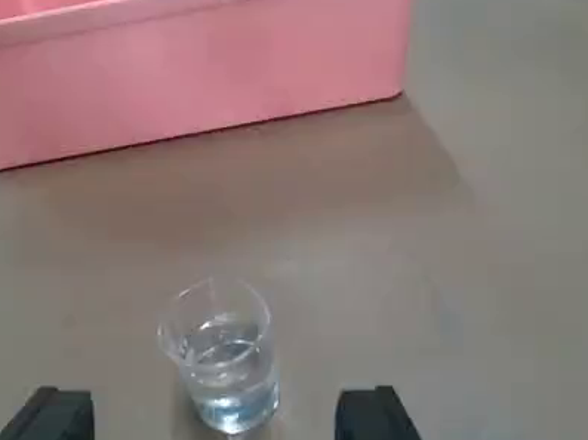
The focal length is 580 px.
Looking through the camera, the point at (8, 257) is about 0.315 m away.
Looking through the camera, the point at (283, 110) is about 0.391 m away.
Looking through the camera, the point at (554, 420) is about 0.210 m away.
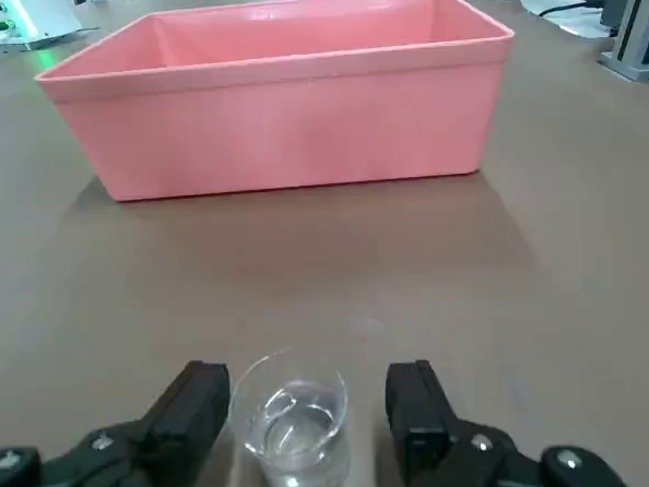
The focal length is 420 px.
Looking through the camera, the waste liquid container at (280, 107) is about 0.290 m away.
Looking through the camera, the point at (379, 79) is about 0.276 m away.
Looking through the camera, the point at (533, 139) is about 0.370 m away.
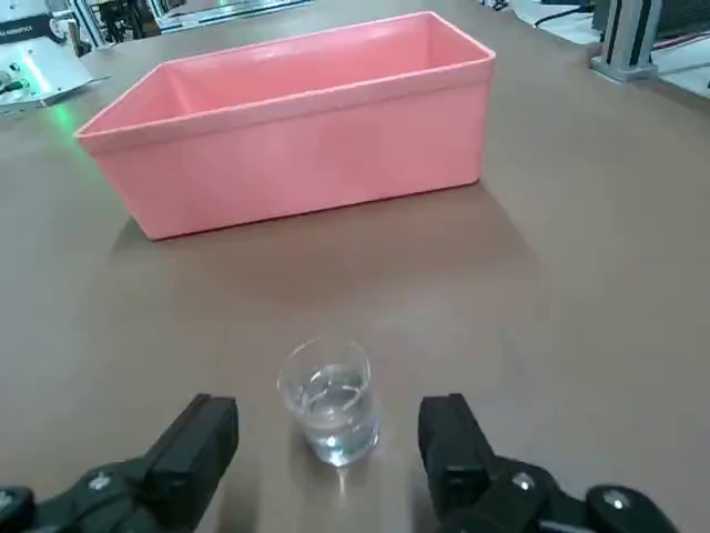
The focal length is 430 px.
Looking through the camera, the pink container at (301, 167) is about 0.343 m away.
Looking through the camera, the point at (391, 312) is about 0.268 m away.
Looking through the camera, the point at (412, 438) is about 0.202 m away.
